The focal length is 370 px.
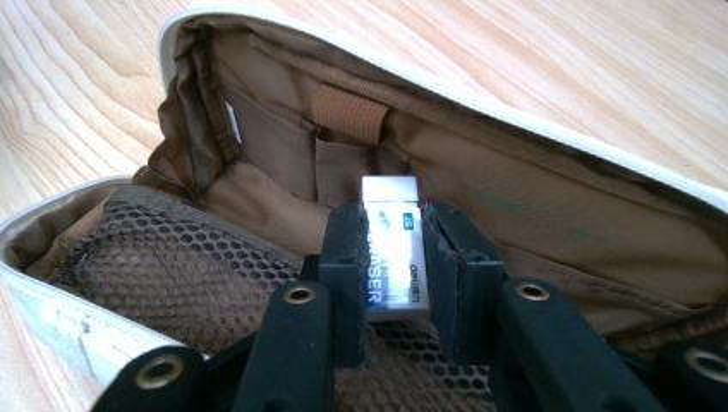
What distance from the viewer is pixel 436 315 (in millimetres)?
85

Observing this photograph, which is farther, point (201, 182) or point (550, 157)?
point (201, 182)

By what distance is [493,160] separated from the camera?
113 mm

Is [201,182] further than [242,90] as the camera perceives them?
Yes

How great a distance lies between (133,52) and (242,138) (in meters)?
0.132

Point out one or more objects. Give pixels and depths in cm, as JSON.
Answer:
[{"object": "eraser", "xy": [394, 249], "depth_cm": 9.6}]

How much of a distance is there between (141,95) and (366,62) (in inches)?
7.27

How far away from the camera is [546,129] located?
91 millimetres

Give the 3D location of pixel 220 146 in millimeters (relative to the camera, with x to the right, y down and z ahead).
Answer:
(-69, -29, 181)

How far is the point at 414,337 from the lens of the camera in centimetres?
10.2

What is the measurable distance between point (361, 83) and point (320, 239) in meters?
0.096

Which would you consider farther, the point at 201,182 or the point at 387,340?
the point at 201,182

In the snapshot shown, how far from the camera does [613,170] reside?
93 mm

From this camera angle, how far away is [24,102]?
0.727 feet

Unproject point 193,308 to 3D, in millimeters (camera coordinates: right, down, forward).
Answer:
(-56, 34, 122)

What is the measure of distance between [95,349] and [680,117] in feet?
1.013

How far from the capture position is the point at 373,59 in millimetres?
100

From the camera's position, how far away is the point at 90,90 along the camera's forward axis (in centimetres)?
22.6
